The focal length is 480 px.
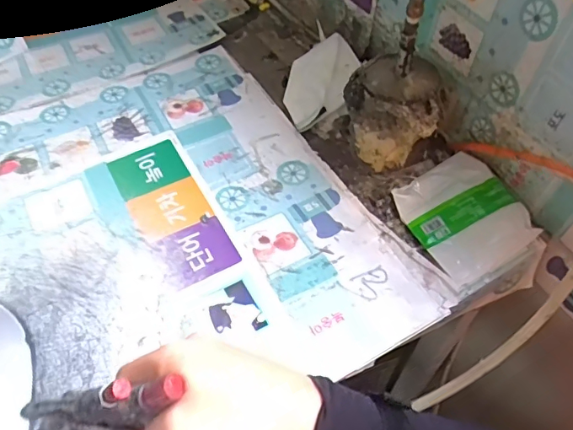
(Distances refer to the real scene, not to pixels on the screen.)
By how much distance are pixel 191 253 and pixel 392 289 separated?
0.717ft

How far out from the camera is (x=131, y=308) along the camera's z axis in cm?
48.2

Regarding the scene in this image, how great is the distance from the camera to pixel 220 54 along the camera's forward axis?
0.746 meters

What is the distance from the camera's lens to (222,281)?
0.501 m

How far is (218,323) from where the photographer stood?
0.473 m

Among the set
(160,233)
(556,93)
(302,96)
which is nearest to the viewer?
(556,93)

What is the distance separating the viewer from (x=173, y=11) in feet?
2.718

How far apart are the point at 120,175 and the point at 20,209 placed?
0.120m

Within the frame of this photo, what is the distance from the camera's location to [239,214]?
556mm

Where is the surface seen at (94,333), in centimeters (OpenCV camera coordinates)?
(-18.7, 11.5, 46.3)

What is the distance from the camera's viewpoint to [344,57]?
0.658m

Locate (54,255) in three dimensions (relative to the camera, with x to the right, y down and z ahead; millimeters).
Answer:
(-256, 45, 524)

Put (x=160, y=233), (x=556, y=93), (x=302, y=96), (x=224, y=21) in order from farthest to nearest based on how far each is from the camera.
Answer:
(x=224, y=21)
(x=302, y=96)
(x=160, y=233)
(x=556, y=93)

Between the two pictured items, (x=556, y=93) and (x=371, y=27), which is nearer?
(x=556, y=93)

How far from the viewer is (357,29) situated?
69.8 cm

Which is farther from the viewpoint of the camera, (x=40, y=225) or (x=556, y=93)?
(x=40, y=225)

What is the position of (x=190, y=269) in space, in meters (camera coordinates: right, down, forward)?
(-0.104, 0.058, 0.511)

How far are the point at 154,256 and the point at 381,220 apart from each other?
258 mm

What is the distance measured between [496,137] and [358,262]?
0.741ft

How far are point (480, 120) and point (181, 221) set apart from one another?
14.75 inches

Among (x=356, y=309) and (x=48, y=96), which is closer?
(x=356, y=309)

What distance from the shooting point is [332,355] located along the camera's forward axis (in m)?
0.454

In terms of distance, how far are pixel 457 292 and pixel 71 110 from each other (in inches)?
22.21
